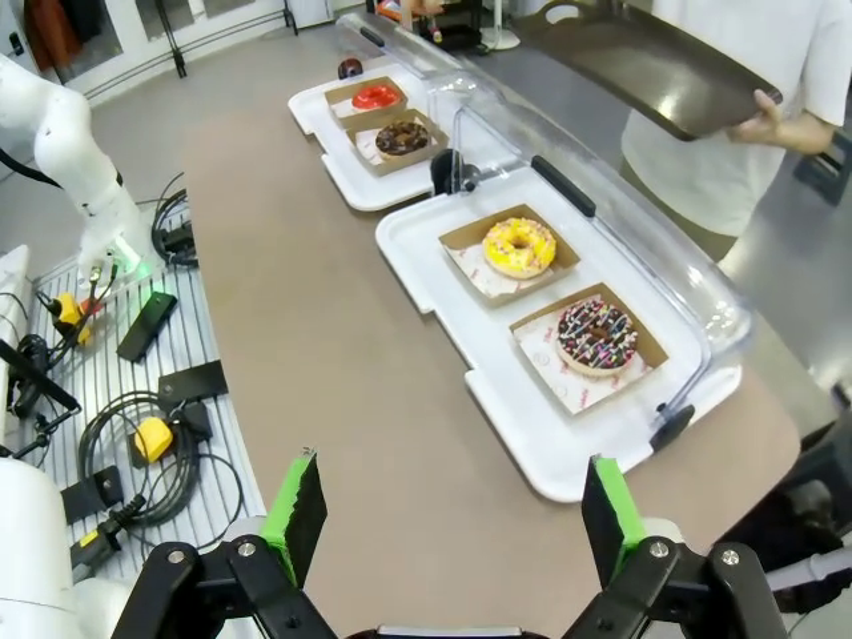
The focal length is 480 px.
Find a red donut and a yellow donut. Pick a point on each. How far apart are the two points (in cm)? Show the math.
Red donut: pixel (380, 96), depth ~ 86.5 cm
Yellow donut: pixel (519, 246), depth ~ 63.7 cm
Gap in the image plane ~ 40.7 cm
Depth gap = 86.5 - 63.7 = 22.8 cm
Distance = sqrt(gap in the image plane**2 + depth gap**2) = sqrt(40.7**2 + 22.8**2) = 46.7 cm
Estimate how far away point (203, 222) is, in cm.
74.5
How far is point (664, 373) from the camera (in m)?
0.516
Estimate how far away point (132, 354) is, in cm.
76.3
